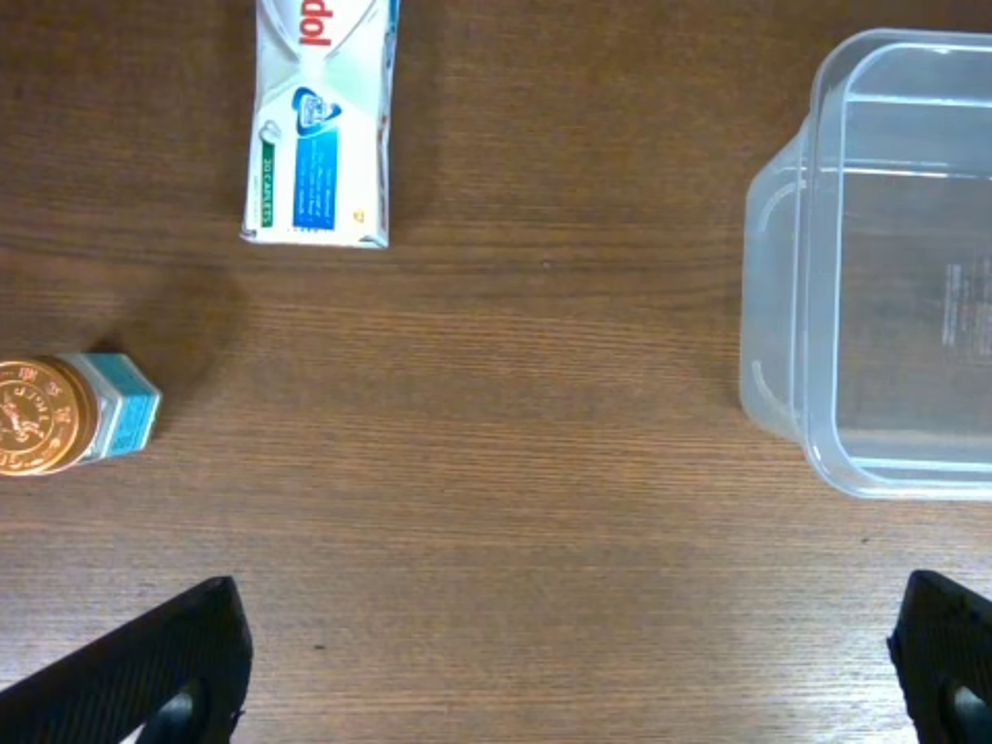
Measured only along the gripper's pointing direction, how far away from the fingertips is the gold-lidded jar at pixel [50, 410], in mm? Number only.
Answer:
117
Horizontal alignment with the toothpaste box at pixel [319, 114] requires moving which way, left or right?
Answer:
left
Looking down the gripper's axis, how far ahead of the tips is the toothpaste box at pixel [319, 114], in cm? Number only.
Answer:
18.6
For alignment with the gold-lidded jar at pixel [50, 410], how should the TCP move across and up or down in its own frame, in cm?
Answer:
left 17.1, down 3.3
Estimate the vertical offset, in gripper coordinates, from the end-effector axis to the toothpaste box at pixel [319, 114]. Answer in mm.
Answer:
up 50
